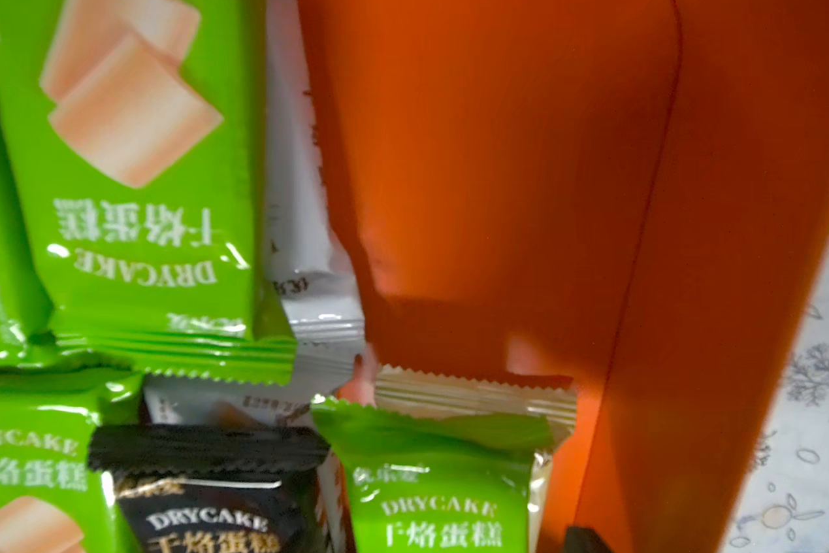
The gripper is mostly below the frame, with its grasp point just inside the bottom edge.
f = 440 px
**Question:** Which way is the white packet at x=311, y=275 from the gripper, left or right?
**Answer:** The white packet at x=311, y=275? left.

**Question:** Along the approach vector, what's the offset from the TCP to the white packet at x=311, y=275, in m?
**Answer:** Approximately 0.032 m.

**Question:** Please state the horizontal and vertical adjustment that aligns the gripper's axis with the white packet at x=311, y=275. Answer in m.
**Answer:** Move the gripper 0.032 m left and 0.047 m up.

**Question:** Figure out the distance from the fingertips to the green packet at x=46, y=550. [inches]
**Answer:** My estimate: 4.0 in.

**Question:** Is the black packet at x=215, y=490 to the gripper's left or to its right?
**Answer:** Left, I think.

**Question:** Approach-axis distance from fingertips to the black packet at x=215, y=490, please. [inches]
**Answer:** About 0.3 in, forward only.

